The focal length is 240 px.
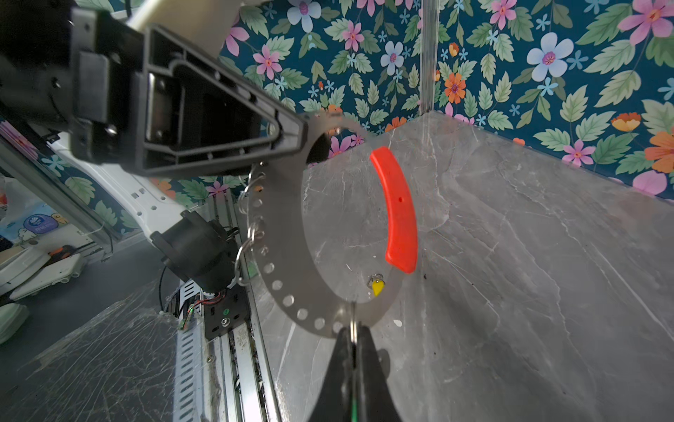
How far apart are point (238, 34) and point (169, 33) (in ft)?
1.843

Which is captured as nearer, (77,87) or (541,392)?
(77,87)

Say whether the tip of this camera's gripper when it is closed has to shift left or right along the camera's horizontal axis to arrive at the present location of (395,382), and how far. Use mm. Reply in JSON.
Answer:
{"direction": "right", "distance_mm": 55}

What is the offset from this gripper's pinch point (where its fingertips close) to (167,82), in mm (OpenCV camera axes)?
(-85, -103, 15)

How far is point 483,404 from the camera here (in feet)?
0.906

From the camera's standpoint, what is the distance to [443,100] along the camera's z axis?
82.4 cm

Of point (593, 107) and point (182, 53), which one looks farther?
point (593, 107)

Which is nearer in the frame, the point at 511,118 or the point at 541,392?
the point at 541,392

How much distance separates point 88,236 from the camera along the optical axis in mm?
555

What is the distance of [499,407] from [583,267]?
0.806 feet

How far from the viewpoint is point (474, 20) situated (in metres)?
0.628

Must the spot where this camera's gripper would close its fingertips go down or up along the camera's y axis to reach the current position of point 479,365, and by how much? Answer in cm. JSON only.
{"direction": "down", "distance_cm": 14.4}

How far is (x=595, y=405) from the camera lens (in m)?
0.259

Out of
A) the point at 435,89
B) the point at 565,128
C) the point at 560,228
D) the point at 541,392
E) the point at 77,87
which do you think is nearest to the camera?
the point at 77,87

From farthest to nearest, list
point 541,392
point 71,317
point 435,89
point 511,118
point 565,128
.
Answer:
point 435,89 > point 511,118 > point 565,128 > point 71,317 > point 541,392

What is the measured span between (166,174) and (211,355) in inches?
14.14

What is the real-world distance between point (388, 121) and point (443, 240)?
1.781ft

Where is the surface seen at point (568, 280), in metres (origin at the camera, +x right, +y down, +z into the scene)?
(0.324, 0.109, 0.357)

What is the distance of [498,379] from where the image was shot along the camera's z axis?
289 mm

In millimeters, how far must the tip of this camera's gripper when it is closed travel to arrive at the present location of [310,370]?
295

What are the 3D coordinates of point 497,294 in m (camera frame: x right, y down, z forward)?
(0.218, 0.129, 0.360)

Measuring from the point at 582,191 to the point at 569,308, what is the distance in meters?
0.262

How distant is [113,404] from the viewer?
0.336m

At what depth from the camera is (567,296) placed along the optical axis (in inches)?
13.45

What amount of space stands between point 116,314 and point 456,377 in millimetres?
593

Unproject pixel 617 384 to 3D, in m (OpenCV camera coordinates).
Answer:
(0.300, 0.194, 0.268)

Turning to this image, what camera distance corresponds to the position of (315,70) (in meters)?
0.661
